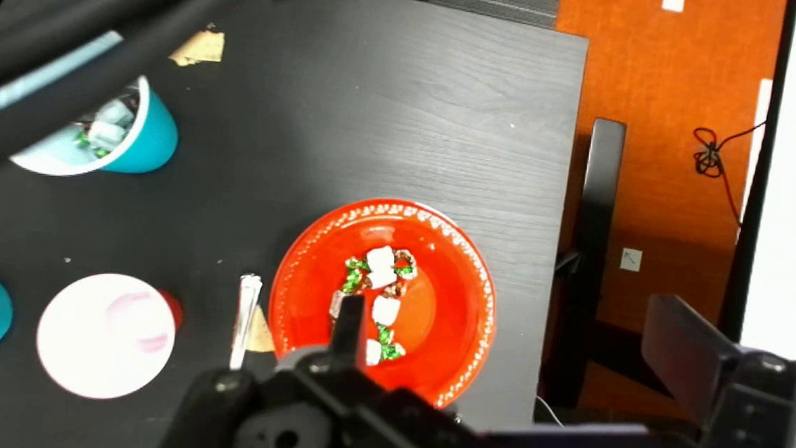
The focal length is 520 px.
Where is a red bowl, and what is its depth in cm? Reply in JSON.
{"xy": [462, 282], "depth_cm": 42.1}
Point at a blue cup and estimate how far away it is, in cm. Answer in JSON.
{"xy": [158, 137], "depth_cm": 36.9}
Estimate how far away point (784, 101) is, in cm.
60.8
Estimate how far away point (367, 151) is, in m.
0.45
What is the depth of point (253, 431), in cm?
10.3
